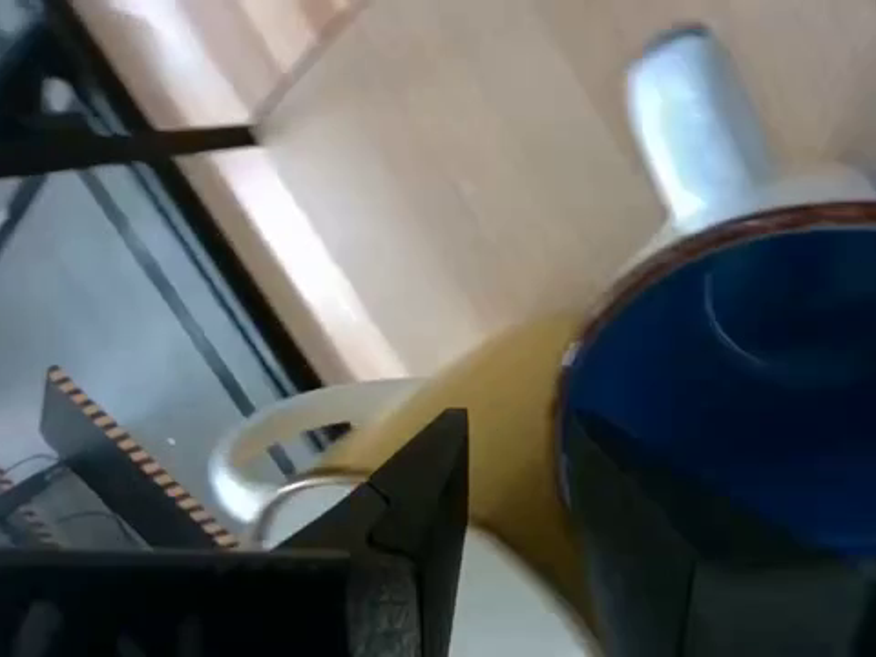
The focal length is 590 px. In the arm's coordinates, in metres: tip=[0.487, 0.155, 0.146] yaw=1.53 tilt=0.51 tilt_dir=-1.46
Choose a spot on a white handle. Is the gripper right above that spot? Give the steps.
White handle: at (245, 493)
Going straight down, the gripper lands at: (655, 283)
Offset right in the picture ≈ -0.078 m
Offset up in the picture ≈ -0.040 m
Picture right, in the arm's axes = (cos(yaw), sin(yaw)) = (cos(1.53), sin(1.53)) = (0.041, 0.999)
Picture up, in the arm's axes = (-sin(yaw), cos(yaw)) = (-0.999, 0.041)
Move = offset right × picture right + offset up × picture up = -0.078 × (0.041, 0.999) + (-0.040) × (-0.999, 0.041) = (0.037, -0.080) m
Target = tip + move = (0.487, 0.155) + (0.037, -0.080) = (0.524, 0.075) m
Length of the move = √(0.037² + (-0.080)²) = 0.088 m
Lined up (within 0.02 m)? 0.088 ≥ 0.02, so no
